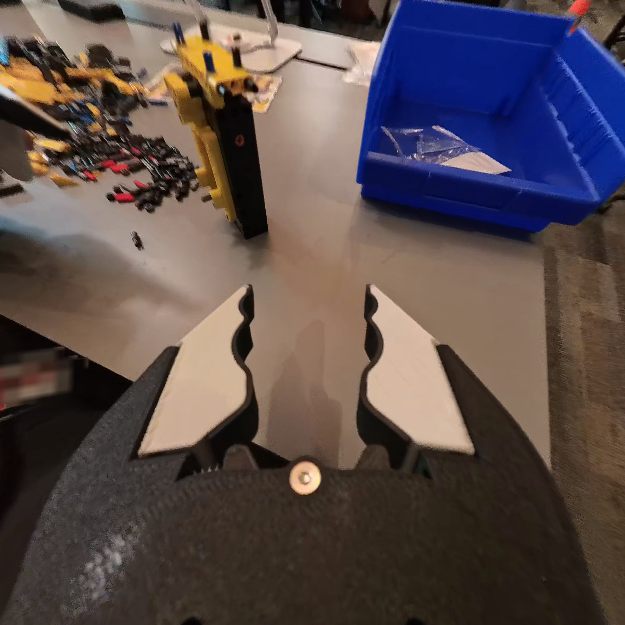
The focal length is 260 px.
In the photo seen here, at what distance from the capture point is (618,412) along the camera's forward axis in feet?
2.997

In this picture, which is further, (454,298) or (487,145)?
(487,145)

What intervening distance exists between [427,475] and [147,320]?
0.679 feet

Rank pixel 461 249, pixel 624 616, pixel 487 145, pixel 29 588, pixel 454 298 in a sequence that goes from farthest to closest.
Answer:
pixel 624 616, pixel 487 145, pixel 461 249, pixel 454 298, pixel 29 588

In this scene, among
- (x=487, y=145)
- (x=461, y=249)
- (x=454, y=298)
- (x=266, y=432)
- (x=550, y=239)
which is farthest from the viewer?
(x=550, y=239)

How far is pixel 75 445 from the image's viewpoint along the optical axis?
0.246m

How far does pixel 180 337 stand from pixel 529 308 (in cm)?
28.3

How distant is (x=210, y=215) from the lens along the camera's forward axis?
0.261 m

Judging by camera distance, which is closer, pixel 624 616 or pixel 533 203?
pixel 533 203

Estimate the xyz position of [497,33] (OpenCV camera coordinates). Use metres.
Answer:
(0.238, -0.359, 0.337)

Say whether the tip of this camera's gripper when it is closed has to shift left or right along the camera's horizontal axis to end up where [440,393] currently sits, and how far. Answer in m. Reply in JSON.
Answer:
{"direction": "right", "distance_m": 0.037}

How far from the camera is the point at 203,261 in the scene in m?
0.230

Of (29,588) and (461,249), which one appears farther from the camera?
(461,249)

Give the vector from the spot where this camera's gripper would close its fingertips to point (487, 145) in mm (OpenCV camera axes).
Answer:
(236, -210, 200)

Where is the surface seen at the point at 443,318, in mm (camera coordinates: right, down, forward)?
(106, 5, 213)

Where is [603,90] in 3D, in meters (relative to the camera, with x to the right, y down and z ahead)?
(0.271, -0.207, 0.244)

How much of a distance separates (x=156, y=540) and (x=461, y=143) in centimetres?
41.5

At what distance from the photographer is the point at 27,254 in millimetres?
224

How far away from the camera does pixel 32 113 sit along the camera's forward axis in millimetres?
152

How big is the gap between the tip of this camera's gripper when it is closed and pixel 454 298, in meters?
0.140

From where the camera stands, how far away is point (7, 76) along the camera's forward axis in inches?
14.17

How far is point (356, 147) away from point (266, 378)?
12.44 inches

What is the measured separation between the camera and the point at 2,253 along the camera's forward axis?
0.732 ft

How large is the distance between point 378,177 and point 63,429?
0.381m

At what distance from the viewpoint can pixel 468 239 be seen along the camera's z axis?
0.261 m

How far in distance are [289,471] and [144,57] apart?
68.0cm

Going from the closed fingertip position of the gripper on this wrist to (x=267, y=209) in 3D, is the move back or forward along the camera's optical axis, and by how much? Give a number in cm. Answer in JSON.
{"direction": "forward", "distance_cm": 11.7}
